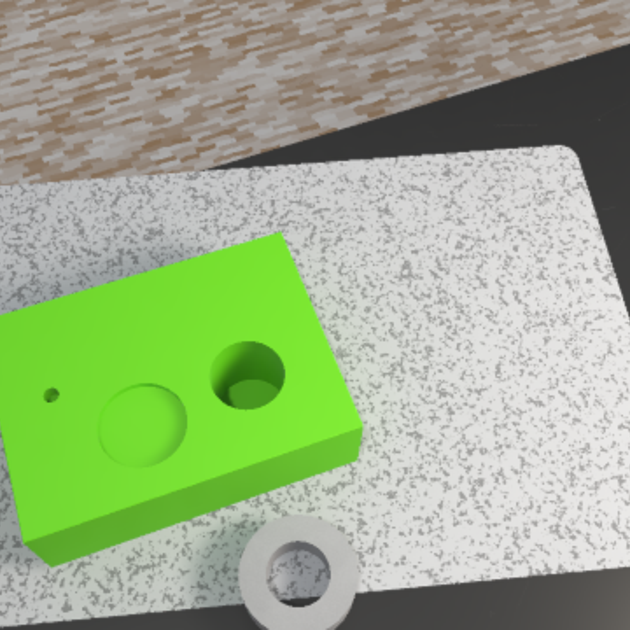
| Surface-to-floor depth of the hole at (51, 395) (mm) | 8 mm |
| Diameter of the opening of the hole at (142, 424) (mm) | 45 mm |
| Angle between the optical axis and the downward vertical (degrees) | 29° |
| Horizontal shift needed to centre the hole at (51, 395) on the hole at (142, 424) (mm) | 50 mm |
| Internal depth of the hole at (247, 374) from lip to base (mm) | 48 mm |
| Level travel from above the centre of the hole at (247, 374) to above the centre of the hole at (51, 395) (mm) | 99 mm |
